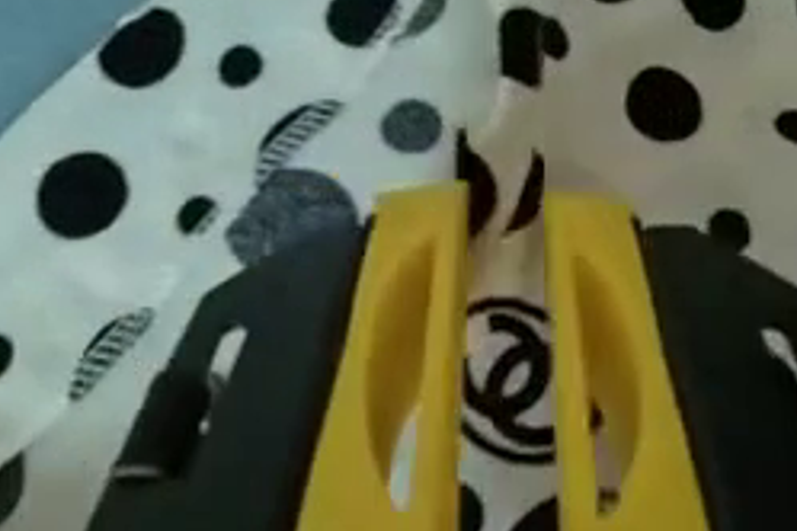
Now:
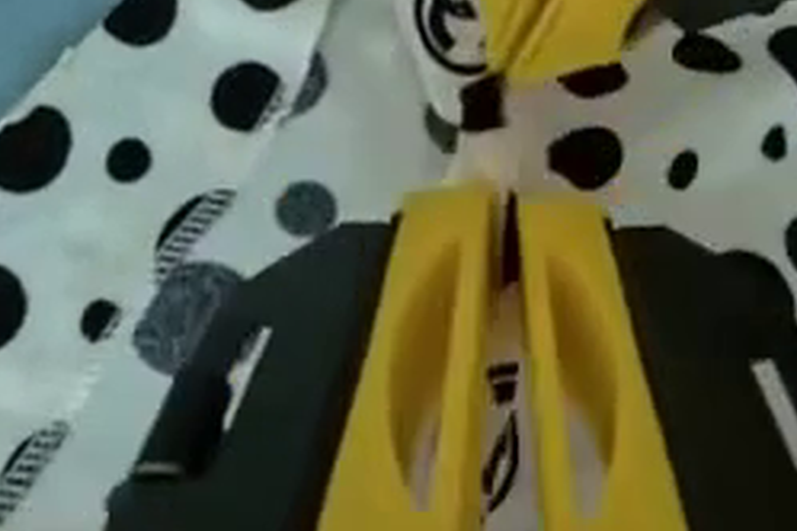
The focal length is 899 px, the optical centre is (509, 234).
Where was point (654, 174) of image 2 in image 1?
[766, 128]
